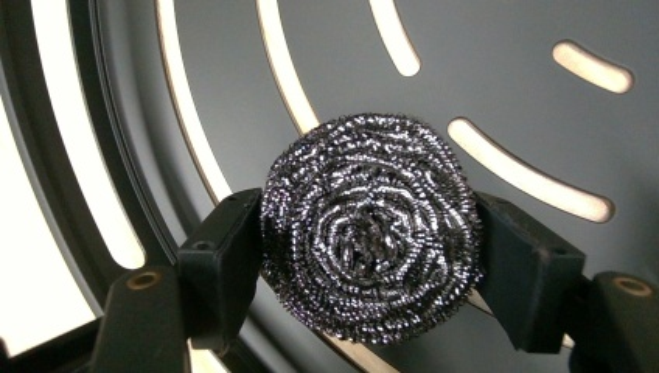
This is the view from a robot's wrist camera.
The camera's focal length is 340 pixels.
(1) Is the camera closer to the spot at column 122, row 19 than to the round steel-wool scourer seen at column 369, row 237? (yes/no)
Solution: No.
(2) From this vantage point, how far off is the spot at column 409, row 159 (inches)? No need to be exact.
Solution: ~3 in.
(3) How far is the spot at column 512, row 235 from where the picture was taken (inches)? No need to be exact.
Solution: ~3 in.
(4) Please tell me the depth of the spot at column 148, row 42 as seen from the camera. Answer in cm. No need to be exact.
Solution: ~13 cm.
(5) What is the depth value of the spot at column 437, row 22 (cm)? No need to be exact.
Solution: ~12 cm.
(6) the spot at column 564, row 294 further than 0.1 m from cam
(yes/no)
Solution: No.
